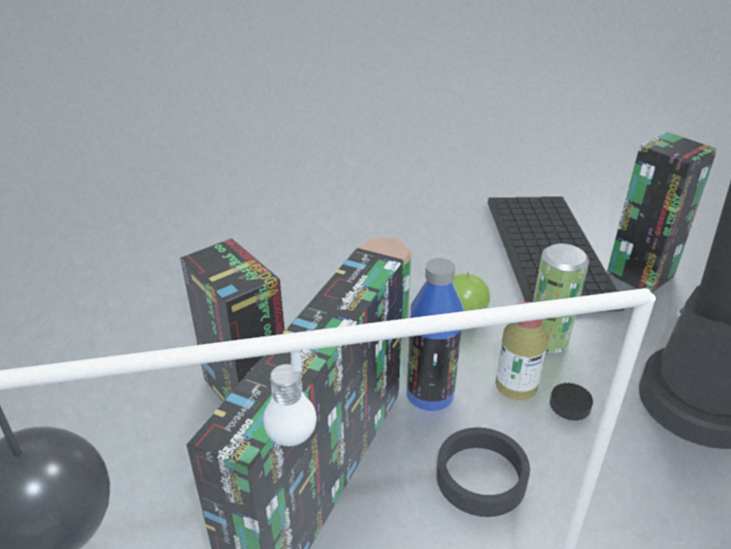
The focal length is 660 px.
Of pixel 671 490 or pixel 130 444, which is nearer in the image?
pixel 671 490

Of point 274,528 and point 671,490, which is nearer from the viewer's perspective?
point 274,528

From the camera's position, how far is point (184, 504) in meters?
0.647

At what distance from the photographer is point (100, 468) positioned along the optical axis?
275mm

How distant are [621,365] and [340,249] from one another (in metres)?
0.743

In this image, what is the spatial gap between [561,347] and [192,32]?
160.0cm

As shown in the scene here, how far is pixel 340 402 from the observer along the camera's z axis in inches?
23.03

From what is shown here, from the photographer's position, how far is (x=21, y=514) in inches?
9.73

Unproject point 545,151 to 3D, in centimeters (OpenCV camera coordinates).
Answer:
(35.6, -24.4, 130.4)

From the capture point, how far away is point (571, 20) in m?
2.086

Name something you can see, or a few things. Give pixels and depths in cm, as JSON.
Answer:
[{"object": "box", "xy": [306, 480], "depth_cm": 55.5}, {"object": "bulb", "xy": [288, 408], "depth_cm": 25.9}, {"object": "bottle", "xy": [521, 359], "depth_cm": 72.3}]

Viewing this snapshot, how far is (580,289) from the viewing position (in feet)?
2.523

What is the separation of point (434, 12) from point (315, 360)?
6.226 feet

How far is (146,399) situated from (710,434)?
62.0 cm

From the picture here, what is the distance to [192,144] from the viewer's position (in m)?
1.329

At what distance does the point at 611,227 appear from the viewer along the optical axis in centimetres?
106.8

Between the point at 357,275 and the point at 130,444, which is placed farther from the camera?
the point at 130,444

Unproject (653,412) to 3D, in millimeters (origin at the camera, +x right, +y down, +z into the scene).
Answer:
(320, 153, 729)
